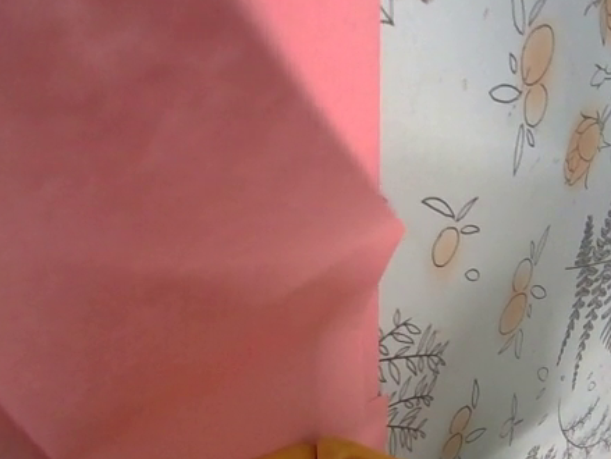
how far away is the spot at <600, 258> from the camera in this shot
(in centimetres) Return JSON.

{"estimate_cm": 16.9}

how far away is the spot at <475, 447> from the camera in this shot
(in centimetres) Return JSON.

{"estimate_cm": 14.2}

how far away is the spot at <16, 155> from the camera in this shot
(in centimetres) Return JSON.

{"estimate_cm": 4.8}

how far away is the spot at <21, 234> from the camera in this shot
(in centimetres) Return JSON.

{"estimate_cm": 5.0}

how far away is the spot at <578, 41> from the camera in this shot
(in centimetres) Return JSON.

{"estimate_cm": 12.0}

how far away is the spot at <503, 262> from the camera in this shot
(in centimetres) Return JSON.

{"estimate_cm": 12.4}

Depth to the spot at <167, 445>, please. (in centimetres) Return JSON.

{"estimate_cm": 6.8}

